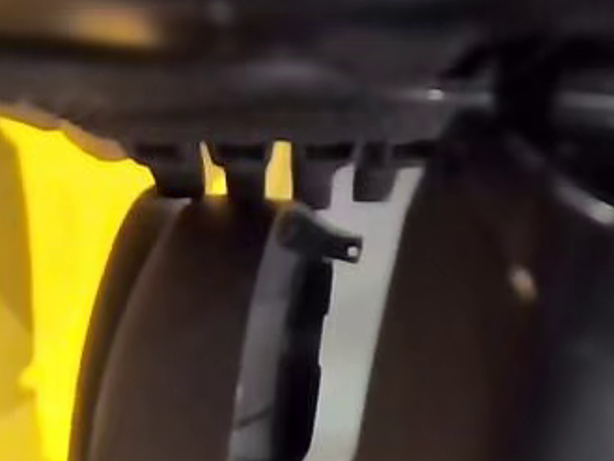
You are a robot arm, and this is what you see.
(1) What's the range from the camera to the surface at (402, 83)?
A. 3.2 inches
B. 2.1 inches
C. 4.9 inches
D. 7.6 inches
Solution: B
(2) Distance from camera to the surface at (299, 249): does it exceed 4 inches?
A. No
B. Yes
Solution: B
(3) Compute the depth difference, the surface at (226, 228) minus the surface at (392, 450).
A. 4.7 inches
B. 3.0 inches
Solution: B
